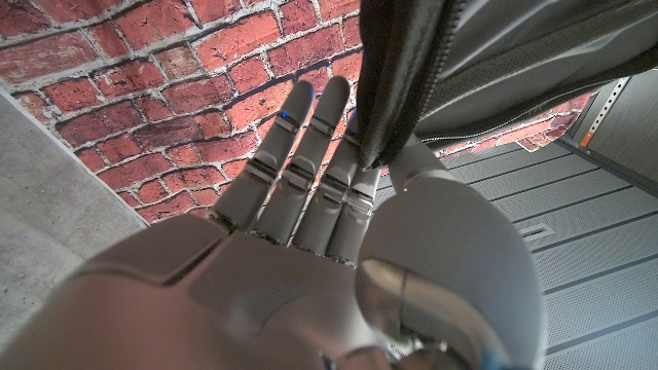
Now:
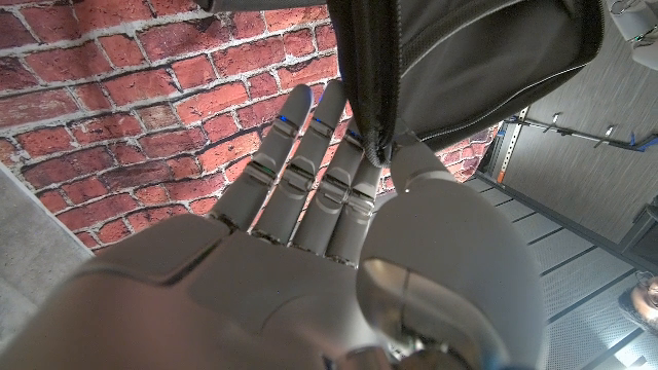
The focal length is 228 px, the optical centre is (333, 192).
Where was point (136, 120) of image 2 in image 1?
[156, 68]
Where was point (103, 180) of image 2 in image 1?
[135, 138]
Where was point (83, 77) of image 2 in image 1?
[95, 15]
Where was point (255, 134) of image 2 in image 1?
[290, 83]
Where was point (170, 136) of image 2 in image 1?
[194, 86]
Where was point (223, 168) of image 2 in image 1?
[255, 125]
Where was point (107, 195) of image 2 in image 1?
[141, 155]
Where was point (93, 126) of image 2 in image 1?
[115, 77]
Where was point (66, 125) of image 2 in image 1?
[89, 76]
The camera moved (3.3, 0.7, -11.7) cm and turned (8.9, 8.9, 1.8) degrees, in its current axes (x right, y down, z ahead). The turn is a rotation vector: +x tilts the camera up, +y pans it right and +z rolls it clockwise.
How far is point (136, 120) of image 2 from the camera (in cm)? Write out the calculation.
Same point in image 1: (156, 68)
Lens distortion: small, but non-square pixels can throw off triangulation
Depth by eye ≈ 59.7 cm
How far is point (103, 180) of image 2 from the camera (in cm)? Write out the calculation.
Same point in image 1: (135, 138)
Lens distortion: small
Corrected for the turn = (135, 138) rotated by (-8.9, -8.9, -1.8) degrees = (68, 176)
Parallax in x = 68 − 103 = -35 px
Pixels from centre = 68 − 333 = -265 px
Depth = (focal length × move right − pixels from centre × move ahead) / parallax = (228 × 3.3 − (-265) × (-11.7)) / (-35) = (752.4 − 3100.5) / (-35) = -2348.1 / (-35) = 67.1 cm
